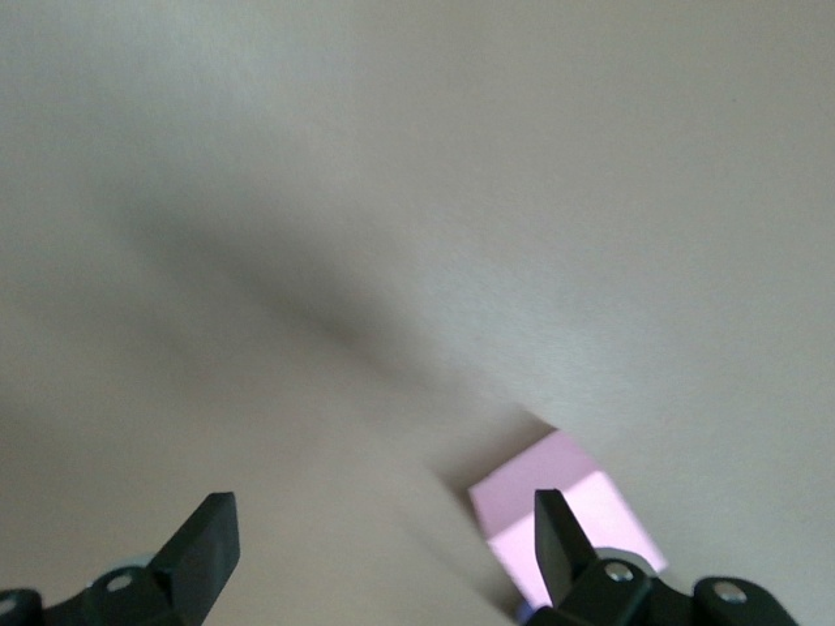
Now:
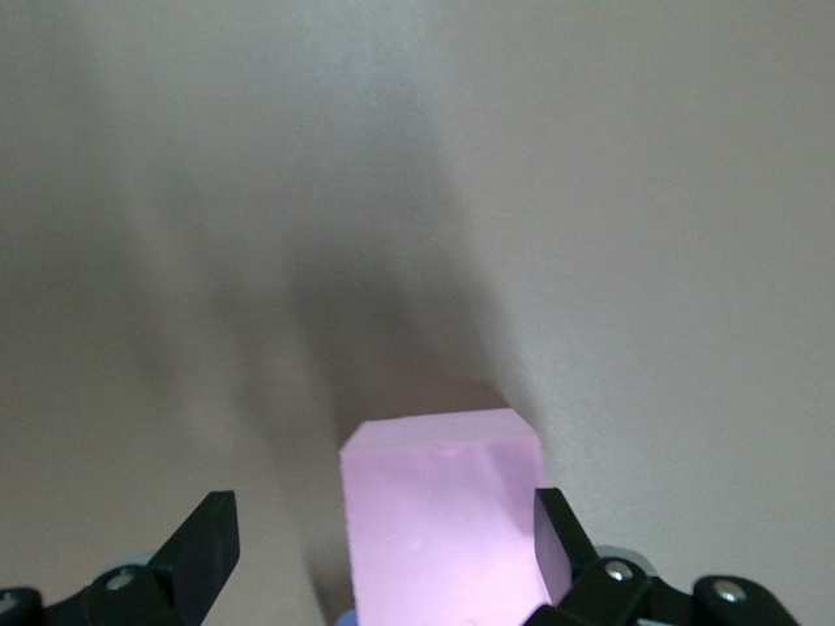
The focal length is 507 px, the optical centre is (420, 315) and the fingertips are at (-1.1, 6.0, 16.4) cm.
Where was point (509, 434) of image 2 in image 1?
[581, 468]
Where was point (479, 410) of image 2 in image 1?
[538, 442]
